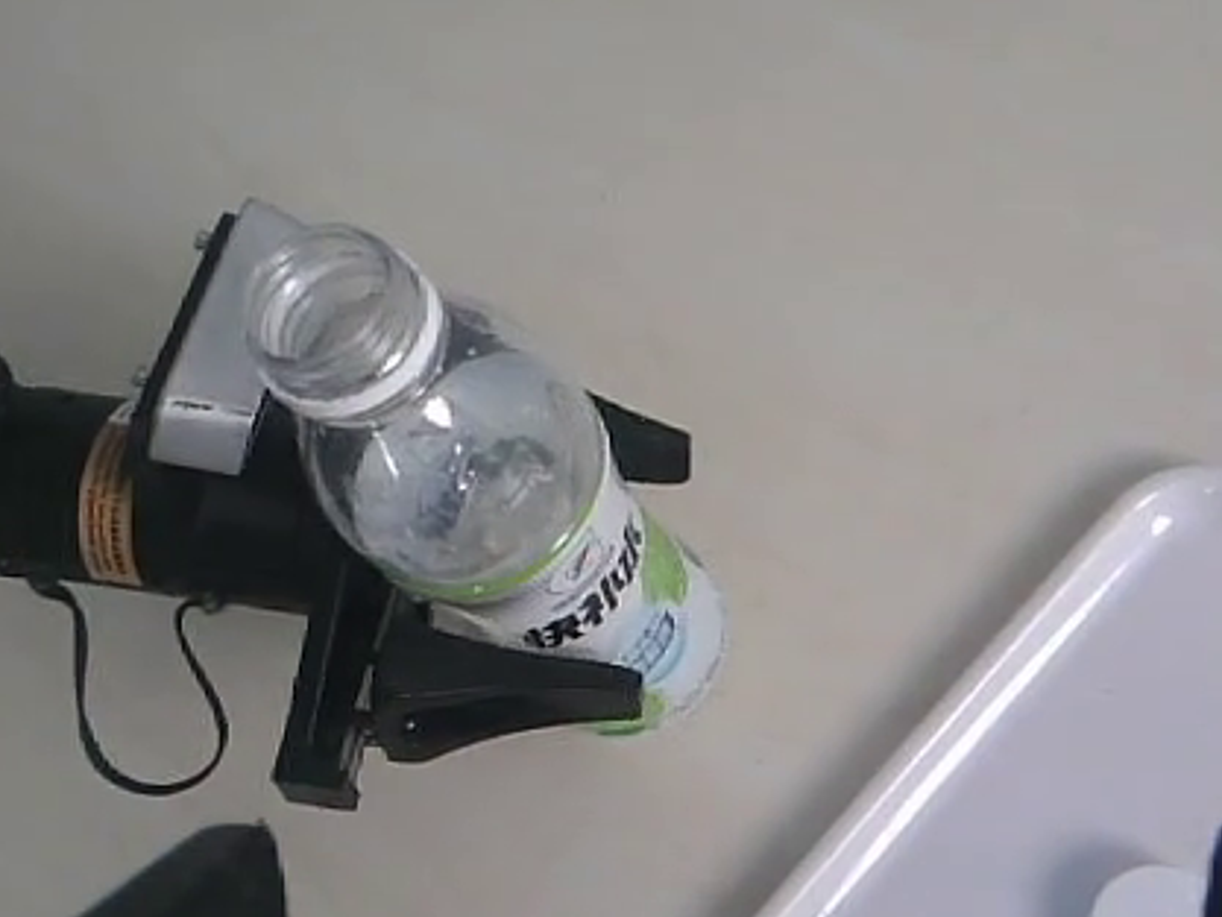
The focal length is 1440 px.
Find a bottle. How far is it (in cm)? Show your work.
Location: (461, 467)
Endpoints: (391, 577), (567, 385)
Apparent size = √((567 − 391)² + (577 − 385)²) = 260 px
Actual size ≈ 5.6 cm
Distance = focal length × actual size / apparent size = 1440 × 5.6 / 260 = 31.0 cm
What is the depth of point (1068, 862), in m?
0.433
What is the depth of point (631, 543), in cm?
35.5
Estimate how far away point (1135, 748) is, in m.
0.441
